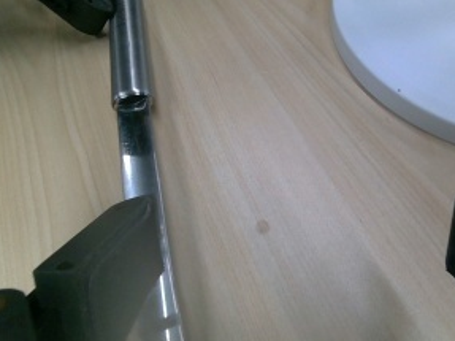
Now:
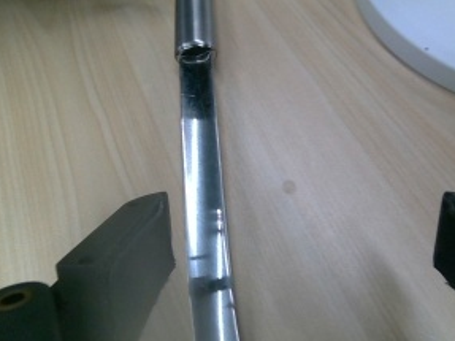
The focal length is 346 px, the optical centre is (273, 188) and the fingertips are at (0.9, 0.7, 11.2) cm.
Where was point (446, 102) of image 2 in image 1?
[419, 141]
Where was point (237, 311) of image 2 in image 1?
out of view
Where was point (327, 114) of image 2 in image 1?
[302, 153]
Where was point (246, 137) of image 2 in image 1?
[222, 175]
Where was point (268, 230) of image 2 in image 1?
[240, 271]
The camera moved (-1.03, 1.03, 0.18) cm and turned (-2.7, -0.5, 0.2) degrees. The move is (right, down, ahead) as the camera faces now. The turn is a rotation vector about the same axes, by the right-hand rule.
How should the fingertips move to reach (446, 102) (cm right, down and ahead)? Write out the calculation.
Same point in image 1: (419, 141)
Lens distortion: small
Corrected for the turn = (419, 141) rotated by (2.7, 0.5, -0.2) degrees = (424, 124)
Parallax in x = 424 − 446 = -22 px
Pixels from centre = 424 − 273 = 151 px
Depth = (focal length × move right − pixels from centre × move ahead) / parallax = (346 × (-1.03) − 151 × 0.18) / (-22) = (-356.38 − 27.18) / (-22) = -383.56 / (-22) = 17.4 cm
Right of the camera = (x − centre x) × depth / focal length = (446 − 273) × 17.4 / 346 = 8.7 cm
Down from the camera = (y − centre y) × depth / focal length = (102 − 188) × 17.4 / 346 = -4.3 cm
From the fingertips = (right, down, depth) − fingertips = (8.7, -4.3, 17.4) − (0.9, 0.7, 11.2) = (7.8, -5.0, 6.2) cm
Between the fingers? no
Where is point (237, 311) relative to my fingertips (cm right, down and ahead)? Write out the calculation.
Same point in image 1: out of view, so can't triangulate
Depth ≈ 13.2 cm
Right of the camera = (x − centre x) × depth / focal length = (237 − 273) × 13.2 / 346 = -1.4 cm
Down from the camera = (y − centre y) × depth / focal length = (311 − 188) × 13.2 / 346 = 4.7 cm
From the fingertips = (right, down, depth) − fingertips = (-1.4, 4.7, 13.2) − (0.9, 0.7, 11.2) = (-2.3, 4.0, 2.0) cm
Between the fingers? no
